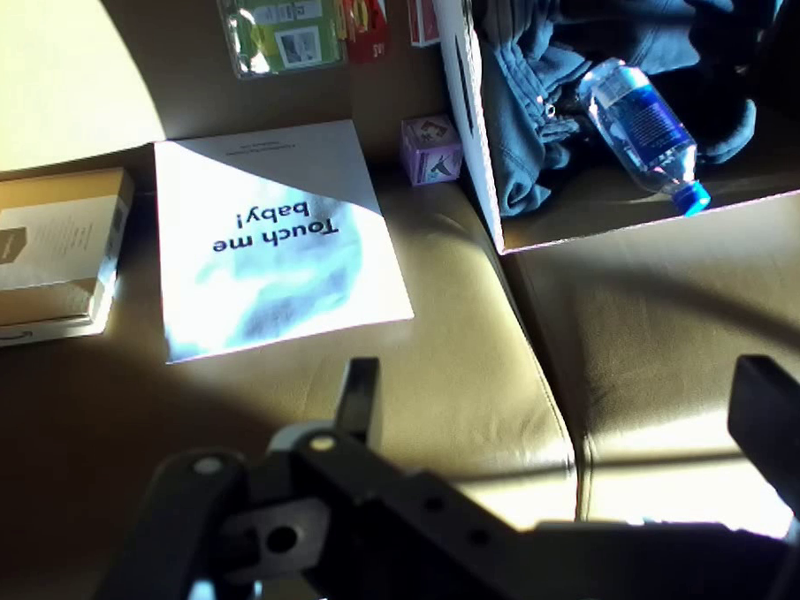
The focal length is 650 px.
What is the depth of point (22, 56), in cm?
66.9
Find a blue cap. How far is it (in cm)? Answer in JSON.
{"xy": [692, 197], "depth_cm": 64.6}
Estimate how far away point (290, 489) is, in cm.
11.2
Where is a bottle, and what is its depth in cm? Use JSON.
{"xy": [652, 144], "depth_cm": 64.4}
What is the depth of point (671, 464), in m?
0.63
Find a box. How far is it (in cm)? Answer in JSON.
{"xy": [28, 277], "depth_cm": 65.4}
